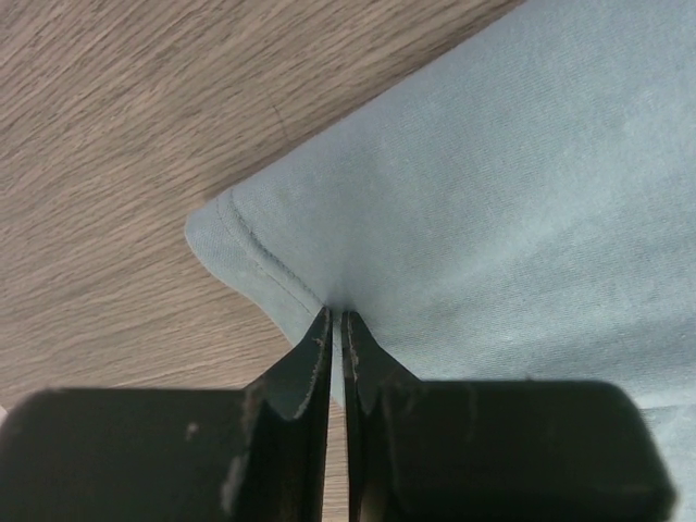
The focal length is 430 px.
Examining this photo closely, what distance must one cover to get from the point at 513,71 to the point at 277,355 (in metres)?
0.130

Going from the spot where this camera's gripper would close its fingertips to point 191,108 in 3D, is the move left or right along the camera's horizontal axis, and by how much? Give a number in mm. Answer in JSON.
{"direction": "left", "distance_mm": 46}

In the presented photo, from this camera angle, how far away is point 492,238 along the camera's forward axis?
124 millimetres

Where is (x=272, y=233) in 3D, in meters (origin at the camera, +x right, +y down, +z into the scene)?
(-0.025, -0.010, 0.142)

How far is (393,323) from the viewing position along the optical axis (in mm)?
148

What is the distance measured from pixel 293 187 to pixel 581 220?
0.272 ft

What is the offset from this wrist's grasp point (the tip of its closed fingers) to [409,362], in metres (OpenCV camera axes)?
(0.025, 0.018, 0.005)

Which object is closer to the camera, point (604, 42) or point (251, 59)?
point (604, 42)

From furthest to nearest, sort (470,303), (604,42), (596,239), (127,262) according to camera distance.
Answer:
(127,262) → (470,303) → (596,239) → (604,42)

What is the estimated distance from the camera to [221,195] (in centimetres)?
14.4

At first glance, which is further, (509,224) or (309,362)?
(509,224)

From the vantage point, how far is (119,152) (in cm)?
15.0

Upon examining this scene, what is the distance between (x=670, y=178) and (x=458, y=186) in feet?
0.167

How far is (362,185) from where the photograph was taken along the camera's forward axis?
0.416 feet

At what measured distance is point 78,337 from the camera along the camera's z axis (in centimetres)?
20.8

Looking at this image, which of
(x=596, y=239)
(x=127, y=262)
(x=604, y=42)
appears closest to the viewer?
(x=604, y=42)

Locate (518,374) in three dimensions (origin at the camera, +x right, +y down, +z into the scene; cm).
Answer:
(5.7, 3.8, 14.4)

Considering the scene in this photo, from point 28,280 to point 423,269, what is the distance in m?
0.185

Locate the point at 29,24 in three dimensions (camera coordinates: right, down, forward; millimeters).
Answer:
(-103, -77, 136)

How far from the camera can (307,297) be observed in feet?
0.496

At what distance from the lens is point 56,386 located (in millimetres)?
235

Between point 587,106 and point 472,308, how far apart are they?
0.216 ft

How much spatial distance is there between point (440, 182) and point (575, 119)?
0.119 ft

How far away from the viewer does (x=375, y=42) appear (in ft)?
0.363

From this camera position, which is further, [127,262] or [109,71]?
[127,262]

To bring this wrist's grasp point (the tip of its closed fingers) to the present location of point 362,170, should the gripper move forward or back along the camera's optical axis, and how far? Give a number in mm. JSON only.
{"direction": "back", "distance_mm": 25}

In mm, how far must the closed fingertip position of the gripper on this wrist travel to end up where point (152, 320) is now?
91
